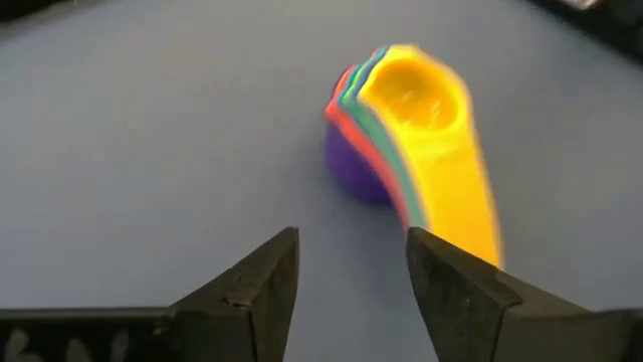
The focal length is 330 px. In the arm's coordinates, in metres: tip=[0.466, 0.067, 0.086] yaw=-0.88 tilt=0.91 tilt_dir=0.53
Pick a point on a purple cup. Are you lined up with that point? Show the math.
Purple cup: at (349, 166)
Going straight down, the gripper lands at: (313, 296)
Offset right in the picture: about 0.015 m
Offset up in the picture: about 0.069 m
Picture right, in the arm's axes = (cos(yaw), sin(yaw)) = (cos(-0.88), sin(-0.88)) = (0.637, -0.771)
Picture up, in the arm's axes = (-sin(yaw), cos(yaw)) = (0.771, 0.637)
Move = offset right * picture right + offset up * picture up = 0.015 * (0.637, -0.771) + 0.069 * (0.771, 0.637) = (0.063, 0.032) m
New position = tip + move = (0.466, 0.067) + (0.063, 0.032) = (0.529, 0.099) m
Distance to move = sqrt(0.063^2 + 0.032^2) = 0.071 m
Lined up (within 0.02 m)? 0.071 >= 0.02, so no
